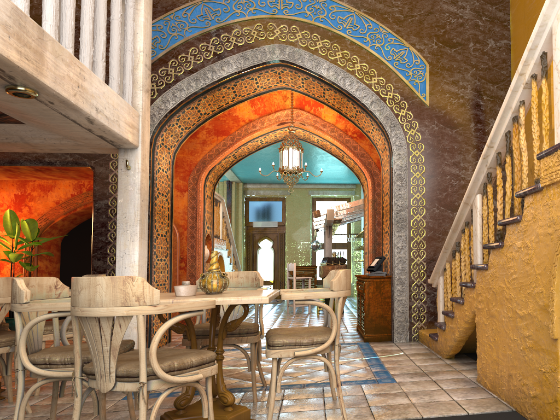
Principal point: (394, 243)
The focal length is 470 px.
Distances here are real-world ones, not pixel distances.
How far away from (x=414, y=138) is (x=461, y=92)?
1.12 metres

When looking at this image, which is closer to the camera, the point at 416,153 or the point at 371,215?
the point at 416,153

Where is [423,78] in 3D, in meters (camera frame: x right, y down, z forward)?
(0.46, -2.68, 7.57)

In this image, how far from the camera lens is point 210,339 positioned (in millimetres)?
3723

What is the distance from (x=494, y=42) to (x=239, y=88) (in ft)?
14.1

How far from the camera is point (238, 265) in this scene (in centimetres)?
1494

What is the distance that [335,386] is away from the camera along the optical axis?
11.7 feet

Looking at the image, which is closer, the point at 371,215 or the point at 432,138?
the point at 432,138

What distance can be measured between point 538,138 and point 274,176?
1395cm

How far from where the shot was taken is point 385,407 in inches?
155

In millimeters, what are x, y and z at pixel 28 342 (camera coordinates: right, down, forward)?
(-2433, 662, 3126)

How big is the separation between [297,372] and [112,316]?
3.02 metres

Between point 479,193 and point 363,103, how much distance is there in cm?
336

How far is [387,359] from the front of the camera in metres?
5.93

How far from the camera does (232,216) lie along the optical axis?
17.0 m

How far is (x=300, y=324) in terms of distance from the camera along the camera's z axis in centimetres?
990

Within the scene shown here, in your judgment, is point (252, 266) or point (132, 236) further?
point (252, 266)

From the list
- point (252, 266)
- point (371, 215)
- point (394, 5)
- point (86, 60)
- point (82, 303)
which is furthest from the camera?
point (252, 266)

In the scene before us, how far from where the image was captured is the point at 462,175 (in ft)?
25.0

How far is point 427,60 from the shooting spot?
761 centimetres

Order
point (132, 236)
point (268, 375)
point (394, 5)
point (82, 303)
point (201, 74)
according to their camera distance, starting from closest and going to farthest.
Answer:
point (82, 303) → point (132, 236) → point (268, 375) → point (201, 74) → point (394, 5)

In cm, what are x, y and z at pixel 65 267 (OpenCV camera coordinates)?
(-716, 53, 1023)

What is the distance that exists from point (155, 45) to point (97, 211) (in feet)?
8.45
